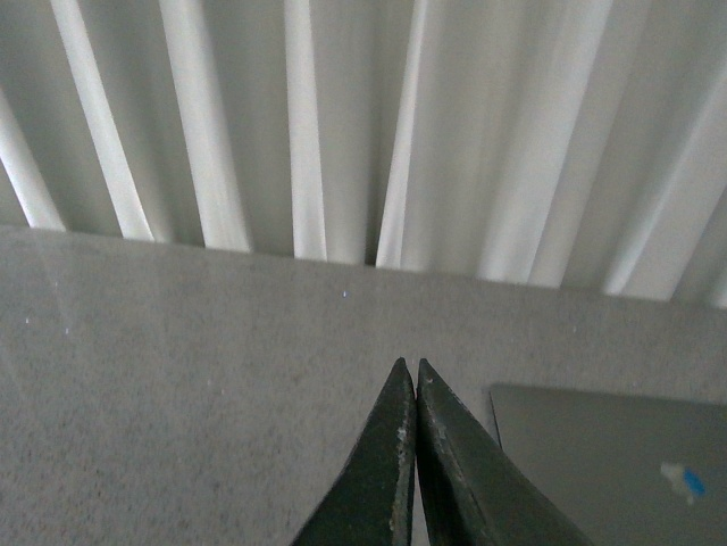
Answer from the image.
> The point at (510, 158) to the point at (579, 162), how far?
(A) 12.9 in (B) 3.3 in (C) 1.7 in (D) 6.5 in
B
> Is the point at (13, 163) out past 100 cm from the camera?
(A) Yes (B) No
B
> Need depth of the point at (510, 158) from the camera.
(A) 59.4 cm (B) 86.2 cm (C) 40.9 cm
A
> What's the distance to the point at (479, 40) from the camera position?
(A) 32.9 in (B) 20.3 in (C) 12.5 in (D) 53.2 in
B
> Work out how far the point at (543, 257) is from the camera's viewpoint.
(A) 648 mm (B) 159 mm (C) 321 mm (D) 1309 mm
A
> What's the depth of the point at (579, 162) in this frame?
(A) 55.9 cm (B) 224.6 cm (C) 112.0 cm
A
